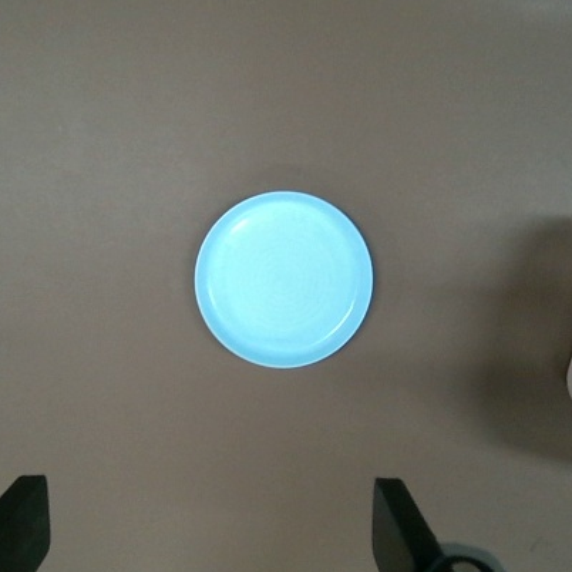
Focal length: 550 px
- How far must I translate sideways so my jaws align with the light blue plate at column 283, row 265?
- 51 mm right.
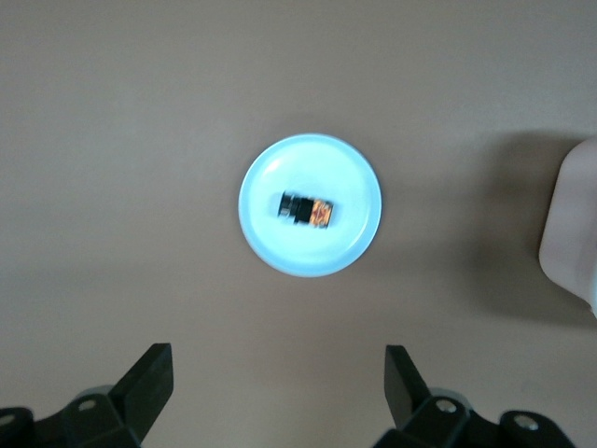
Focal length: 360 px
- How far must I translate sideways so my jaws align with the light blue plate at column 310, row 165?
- 21 mm right.
